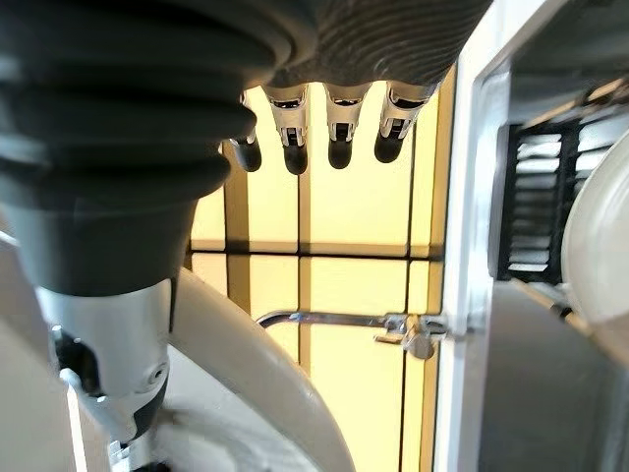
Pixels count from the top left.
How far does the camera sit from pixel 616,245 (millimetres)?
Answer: 236 millimetres
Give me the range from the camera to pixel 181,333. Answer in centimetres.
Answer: 12.5 centimetres
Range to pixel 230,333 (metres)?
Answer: 0.137 metres
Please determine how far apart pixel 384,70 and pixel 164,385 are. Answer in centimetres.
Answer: 10.8 centimetres
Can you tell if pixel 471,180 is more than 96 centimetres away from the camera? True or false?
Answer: false
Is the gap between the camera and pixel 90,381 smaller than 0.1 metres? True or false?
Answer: true
